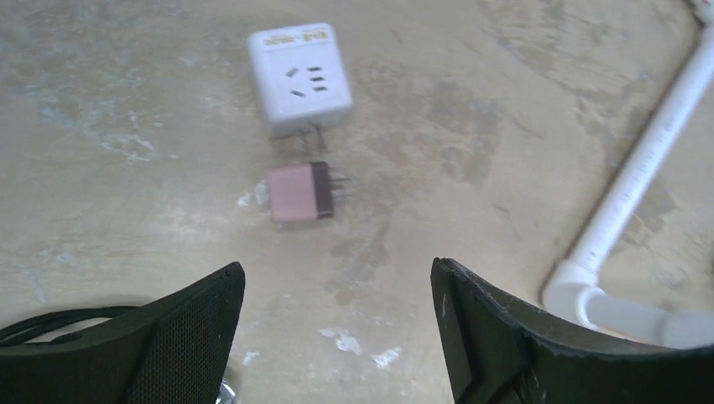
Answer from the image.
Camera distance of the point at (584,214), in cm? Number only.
34.9
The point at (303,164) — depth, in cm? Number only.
25.8
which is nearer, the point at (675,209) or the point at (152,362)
point at (152,362)
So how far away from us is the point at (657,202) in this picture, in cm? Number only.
37.4
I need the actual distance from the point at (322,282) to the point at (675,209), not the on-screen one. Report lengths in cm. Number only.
38.3
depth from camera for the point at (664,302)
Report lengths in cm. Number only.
37.3
